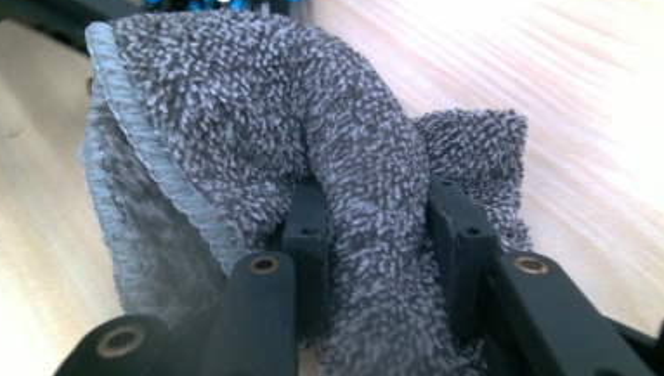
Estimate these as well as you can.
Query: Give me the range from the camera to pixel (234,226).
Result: 3.2 in
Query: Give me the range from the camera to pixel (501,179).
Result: 4.0 in
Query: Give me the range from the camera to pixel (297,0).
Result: 5.5 in
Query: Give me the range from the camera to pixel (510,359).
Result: 2.5 in
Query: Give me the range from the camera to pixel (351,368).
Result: 2.7 in
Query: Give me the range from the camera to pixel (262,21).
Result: 3.5 in
